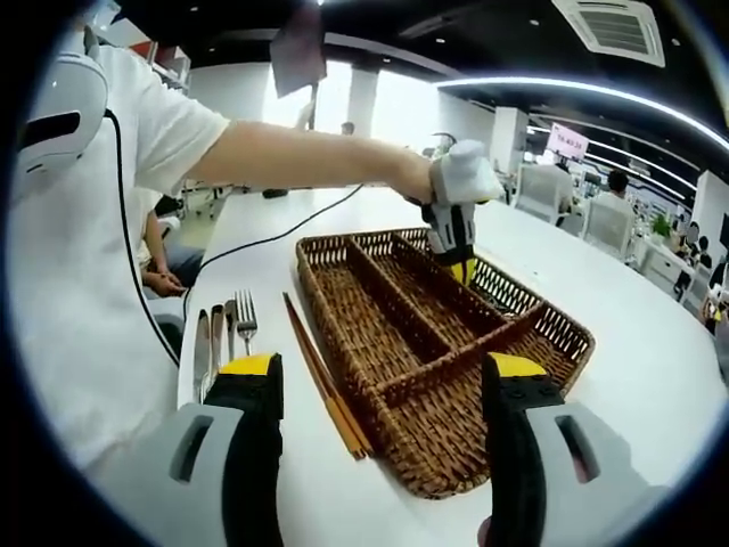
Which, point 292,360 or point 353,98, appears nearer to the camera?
point 292,360

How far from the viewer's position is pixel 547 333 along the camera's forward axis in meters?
0.25

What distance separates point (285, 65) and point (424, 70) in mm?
4792

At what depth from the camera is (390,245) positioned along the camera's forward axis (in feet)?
1.37

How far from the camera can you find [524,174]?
1.84 metres

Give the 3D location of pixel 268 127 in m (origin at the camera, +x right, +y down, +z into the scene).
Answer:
(-0.140, -0.163, 0.254)

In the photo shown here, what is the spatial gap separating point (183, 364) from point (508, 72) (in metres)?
5.25

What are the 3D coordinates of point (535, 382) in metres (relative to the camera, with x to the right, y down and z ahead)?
(0.064, 0.051, 0.072)

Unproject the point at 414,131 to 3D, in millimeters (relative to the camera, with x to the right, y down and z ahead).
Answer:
(792, -2707, 4776)

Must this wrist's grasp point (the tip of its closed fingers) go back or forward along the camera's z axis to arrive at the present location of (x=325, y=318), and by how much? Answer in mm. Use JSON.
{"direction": "forward", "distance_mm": 90}

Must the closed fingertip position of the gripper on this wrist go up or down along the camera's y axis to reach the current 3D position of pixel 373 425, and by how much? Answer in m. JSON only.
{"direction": "down", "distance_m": 0.068}

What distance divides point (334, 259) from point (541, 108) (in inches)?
244.19

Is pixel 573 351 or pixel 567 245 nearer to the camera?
pixel 573 351

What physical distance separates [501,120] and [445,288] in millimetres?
6386

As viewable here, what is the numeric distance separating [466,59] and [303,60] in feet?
14.09

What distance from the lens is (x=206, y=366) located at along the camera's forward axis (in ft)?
0.58

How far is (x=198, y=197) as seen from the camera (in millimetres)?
3014

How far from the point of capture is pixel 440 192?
0.28 m

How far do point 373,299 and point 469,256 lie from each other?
0.15 meters

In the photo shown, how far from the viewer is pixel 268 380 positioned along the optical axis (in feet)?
0.27

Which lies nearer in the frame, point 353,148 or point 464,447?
point 464,447

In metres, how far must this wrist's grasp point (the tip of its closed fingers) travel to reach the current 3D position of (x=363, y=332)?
0.14

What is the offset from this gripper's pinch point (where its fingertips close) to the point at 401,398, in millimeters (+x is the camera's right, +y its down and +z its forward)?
(8, 63, 45)

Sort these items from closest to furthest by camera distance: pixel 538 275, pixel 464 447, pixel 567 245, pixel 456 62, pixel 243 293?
pixel 464 447
pixel 243 293
pixel 538 275
pixel 567 245
pixel 456 62

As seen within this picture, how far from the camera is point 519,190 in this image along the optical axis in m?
1.93

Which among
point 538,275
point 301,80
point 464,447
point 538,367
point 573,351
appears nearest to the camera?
point 538,367

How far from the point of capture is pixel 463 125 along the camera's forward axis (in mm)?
5119
